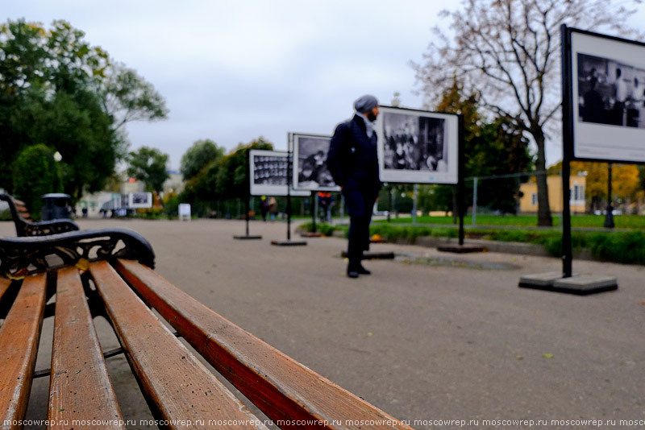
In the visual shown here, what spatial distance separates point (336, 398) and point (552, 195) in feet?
42.8

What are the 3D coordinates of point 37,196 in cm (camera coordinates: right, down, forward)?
(-1046, -67, 1833)

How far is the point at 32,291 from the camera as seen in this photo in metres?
2.26

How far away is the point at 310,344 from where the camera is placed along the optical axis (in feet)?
10.1

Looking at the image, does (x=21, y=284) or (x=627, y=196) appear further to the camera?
(x=627, y=196)

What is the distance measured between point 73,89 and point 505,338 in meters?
46.9

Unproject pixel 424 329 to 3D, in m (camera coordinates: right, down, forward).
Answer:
(0.70, 0.79, 3.42)

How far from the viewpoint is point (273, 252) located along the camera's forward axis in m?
9.59

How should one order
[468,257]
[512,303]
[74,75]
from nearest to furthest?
[512,303] < [468,257] < [74,75]

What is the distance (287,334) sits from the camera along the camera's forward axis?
3.32 metres

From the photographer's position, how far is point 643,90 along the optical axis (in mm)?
5309

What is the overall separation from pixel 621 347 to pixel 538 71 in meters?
20.8

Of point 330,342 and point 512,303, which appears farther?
point 512,303

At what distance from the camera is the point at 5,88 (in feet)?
127

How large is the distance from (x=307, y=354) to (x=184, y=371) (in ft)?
5.87

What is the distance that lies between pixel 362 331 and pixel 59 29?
42553 mm

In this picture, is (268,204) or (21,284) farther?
(268,204)

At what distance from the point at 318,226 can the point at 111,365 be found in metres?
13.2

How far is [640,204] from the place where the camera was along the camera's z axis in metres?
53.6

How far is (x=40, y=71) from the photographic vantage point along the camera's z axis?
129ft

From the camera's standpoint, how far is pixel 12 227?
787 inches

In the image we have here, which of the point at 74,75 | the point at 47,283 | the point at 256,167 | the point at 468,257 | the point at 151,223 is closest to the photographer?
the point at 47,283

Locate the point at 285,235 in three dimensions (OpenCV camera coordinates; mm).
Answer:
(-1205, 661, 16047)
